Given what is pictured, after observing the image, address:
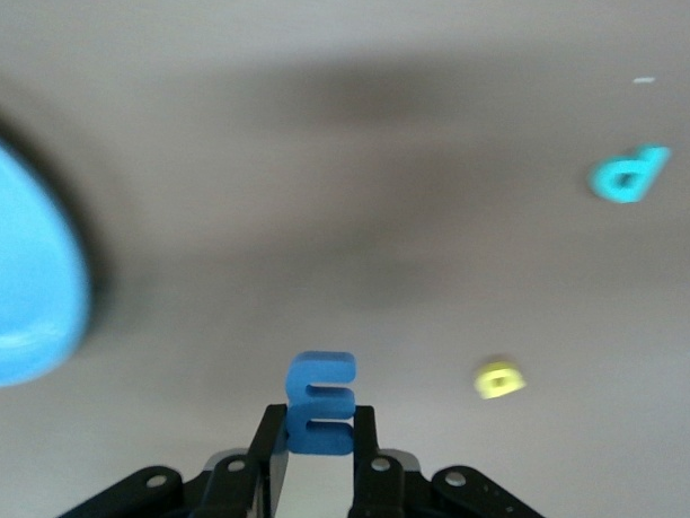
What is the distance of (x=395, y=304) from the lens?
0.277 meters

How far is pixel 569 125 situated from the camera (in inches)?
8.75

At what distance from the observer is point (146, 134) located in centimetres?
22.6

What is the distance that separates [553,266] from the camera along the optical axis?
0.861 feet

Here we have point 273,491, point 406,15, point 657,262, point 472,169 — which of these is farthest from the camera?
point 657,262

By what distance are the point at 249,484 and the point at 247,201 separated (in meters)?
0.165

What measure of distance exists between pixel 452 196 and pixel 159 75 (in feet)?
0.532

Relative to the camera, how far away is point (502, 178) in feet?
0.775

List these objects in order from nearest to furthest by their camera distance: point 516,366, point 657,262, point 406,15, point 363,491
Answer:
point 363,491 < point 406,15 < point 657,262 < point 516,366

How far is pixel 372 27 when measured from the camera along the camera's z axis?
20.2 centimetres

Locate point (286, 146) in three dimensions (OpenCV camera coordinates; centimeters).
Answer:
(-3.0, -5.9, 22.9)

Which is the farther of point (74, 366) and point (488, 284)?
point (74, 366)

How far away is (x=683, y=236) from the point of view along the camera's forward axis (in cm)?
25.2

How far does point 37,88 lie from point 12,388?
0.737 feet

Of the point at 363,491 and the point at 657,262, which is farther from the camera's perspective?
the point at 657,262

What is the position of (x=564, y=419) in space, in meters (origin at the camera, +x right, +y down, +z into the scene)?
(0.166, 0.121, 0.327)

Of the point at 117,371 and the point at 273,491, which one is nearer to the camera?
the point at 273,491

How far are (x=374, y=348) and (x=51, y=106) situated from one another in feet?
0.752

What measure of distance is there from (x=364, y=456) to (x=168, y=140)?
185mm

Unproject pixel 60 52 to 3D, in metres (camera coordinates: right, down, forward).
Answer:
(-0.136, -0.098, 0.208)

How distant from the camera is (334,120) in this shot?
8.74 inches

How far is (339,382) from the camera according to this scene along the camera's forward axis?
0.495 ft

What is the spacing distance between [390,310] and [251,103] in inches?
5.80
